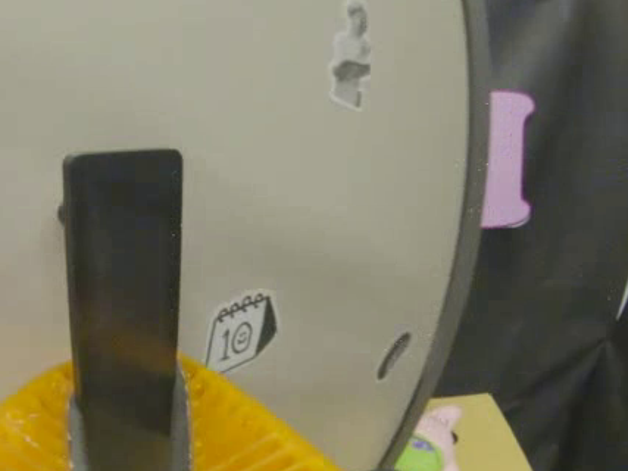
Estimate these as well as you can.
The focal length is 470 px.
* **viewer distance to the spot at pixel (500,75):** 92.7cm
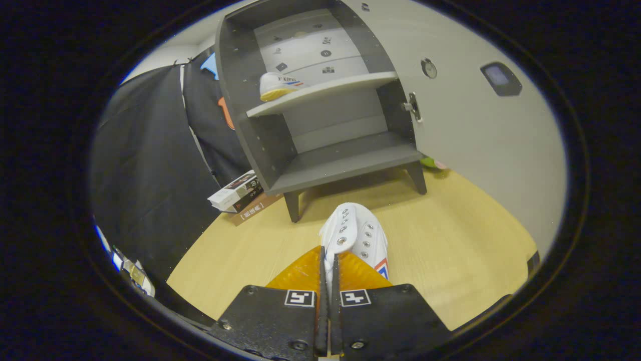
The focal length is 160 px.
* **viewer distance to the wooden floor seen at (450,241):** 22.1cm
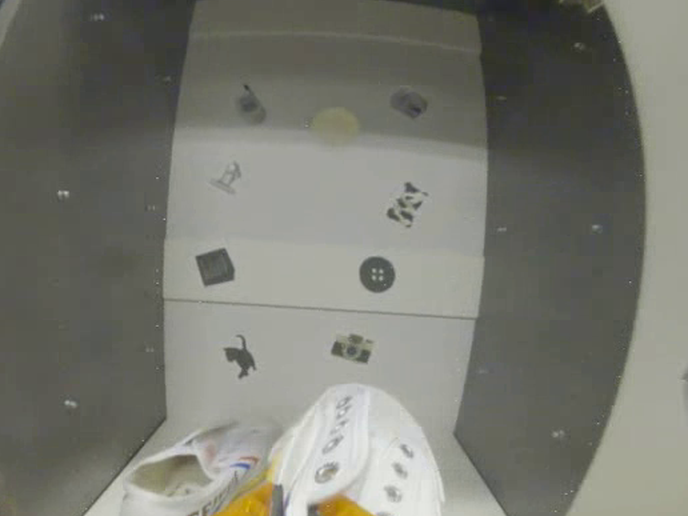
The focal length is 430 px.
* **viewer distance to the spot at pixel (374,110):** 45.9cm
